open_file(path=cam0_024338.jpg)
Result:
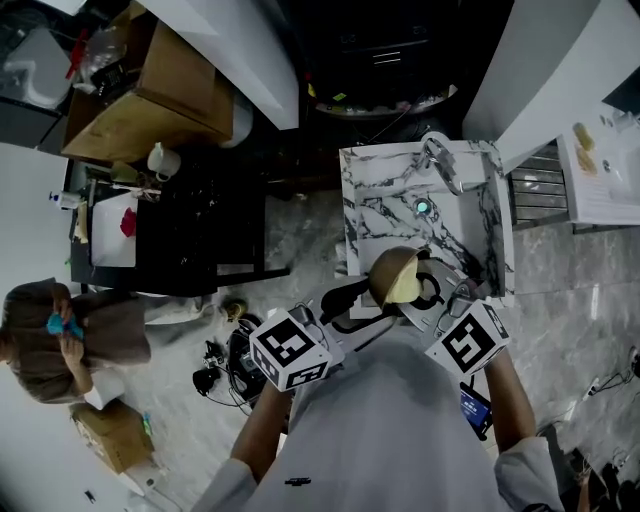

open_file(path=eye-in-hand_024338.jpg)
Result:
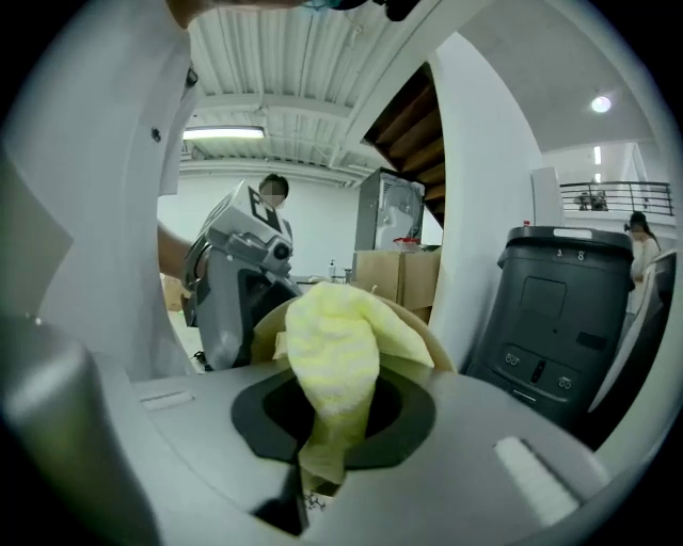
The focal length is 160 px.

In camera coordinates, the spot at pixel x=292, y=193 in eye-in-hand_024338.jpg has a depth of 3.0 metres.
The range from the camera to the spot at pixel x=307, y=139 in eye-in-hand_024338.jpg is 2.1 metres.
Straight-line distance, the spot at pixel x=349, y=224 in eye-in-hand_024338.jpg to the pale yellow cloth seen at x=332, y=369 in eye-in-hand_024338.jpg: 3.4 metres.
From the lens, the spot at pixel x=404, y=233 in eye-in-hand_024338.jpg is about 1.5 metres away.
